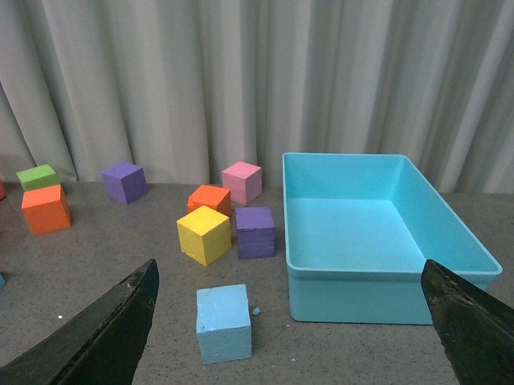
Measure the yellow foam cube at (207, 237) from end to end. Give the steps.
Actual size ≈ 8.3 cm
Opposite edges: (192, 212), (219, 257)
Apparent size = √((219 − 192)² + (257 − 212)²) = 52 px
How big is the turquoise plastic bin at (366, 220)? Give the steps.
Actual size ≈ 28.0 cm
Opposite edges: (285, 237), (479, 241)
Apparent size = √((479 − 285)² + (241 − 237)²) = 194 px
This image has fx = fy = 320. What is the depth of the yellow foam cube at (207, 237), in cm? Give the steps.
Depth = focal length × actual size / apparent size = 320 × 8.3 / 52 = 51.1 cm
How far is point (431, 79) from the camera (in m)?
0.611
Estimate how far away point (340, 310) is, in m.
0.388
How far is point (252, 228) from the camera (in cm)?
48.5
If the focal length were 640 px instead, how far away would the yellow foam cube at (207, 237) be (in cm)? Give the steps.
Depth = focal length × actual size / apparent size = 640 × 8.3 / 52 = 102.2 cm
